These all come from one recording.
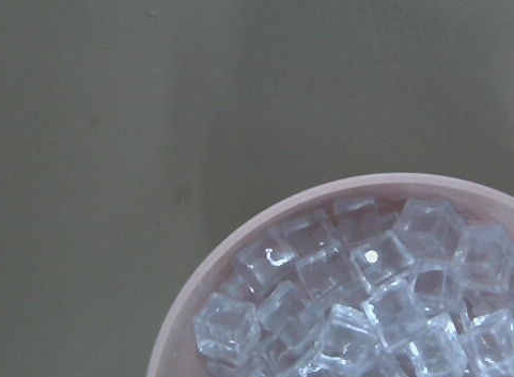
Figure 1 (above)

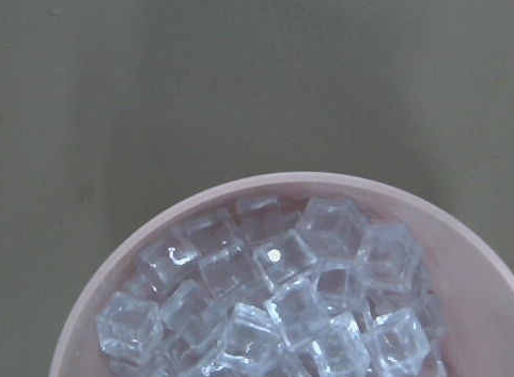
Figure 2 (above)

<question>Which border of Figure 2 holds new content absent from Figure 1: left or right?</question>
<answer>Right.</answer>
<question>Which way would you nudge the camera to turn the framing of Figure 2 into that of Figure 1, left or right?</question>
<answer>Left.</answer>
